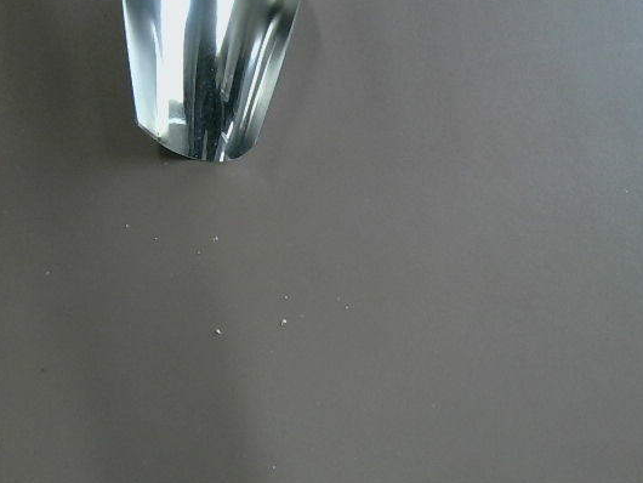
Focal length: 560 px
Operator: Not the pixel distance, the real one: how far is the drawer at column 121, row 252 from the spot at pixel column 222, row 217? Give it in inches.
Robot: Drawer not found
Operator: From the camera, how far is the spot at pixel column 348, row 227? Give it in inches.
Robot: 13.2
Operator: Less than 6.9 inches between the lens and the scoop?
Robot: No
